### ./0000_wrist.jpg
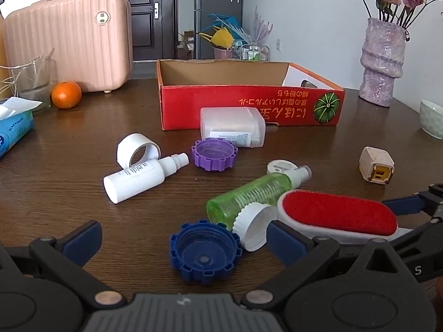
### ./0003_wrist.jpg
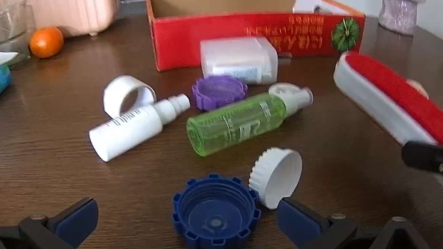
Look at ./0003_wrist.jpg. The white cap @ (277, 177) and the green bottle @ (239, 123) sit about 6.2 centimeters from each other.
